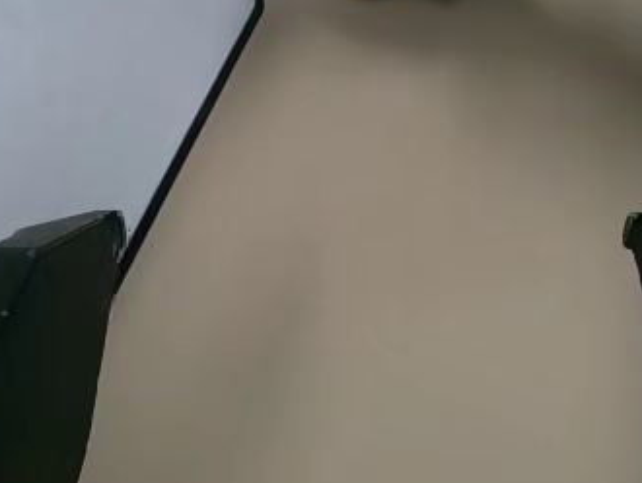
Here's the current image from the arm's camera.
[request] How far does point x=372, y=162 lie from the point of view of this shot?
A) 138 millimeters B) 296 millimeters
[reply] B
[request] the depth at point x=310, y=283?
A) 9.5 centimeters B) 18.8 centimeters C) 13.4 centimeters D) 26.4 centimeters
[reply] D
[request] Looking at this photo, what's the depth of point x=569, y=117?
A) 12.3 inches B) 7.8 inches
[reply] A
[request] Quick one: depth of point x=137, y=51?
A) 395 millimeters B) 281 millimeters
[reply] B
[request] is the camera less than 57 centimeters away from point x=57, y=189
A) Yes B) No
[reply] A
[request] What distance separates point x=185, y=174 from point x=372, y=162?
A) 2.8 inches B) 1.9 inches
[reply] A
